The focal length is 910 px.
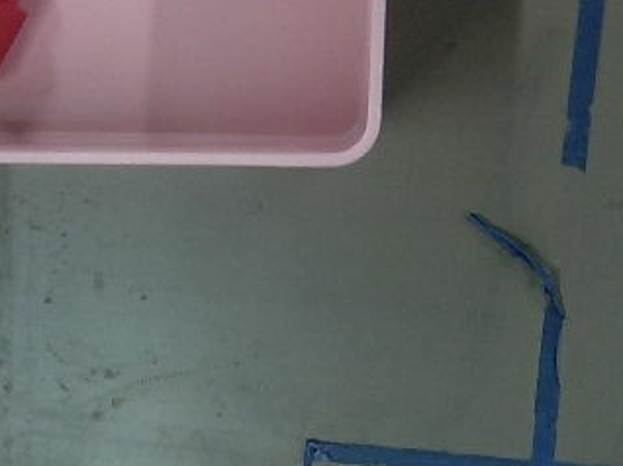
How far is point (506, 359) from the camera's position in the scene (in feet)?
1.325

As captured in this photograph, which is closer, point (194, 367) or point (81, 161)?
point (81, 161)

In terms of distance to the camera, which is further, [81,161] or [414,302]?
[414,302]

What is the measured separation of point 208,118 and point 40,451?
0.180 metres

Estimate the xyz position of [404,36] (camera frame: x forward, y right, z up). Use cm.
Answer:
(39.5, 3.9, 8.2)

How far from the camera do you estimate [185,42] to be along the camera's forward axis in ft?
1.319

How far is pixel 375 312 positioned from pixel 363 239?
0.108 ft

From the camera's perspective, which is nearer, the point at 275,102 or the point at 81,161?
the point at 81,161

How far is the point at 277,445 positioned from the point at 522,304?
0.127 m

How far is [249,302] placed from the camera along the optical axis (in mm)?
412

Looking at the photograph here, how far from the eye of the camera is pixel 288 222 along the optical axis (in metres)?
0.406

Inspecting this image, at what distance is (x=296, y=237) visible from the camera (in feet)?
1.335

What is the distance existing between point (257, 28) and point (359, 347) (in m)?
0.146

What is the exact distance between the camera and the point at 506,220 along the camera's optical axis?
398mm

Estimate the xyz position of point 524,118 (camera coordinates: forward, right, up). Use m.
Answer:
(0.394, 0.088, 0.047)

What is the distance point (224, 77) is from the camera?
40.2 centimetres

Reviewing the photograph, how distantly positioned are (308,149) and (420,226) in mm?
91

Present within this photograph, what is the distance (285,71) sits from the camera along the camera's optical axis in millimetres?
399

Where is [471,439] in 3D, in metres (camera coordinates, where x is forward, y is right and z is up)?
(0.408, 0.072, -0.093)

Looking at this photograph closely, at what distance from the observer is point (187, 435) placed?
1.379 feet

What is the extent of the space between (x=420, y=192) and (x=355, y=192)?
0.028 metres
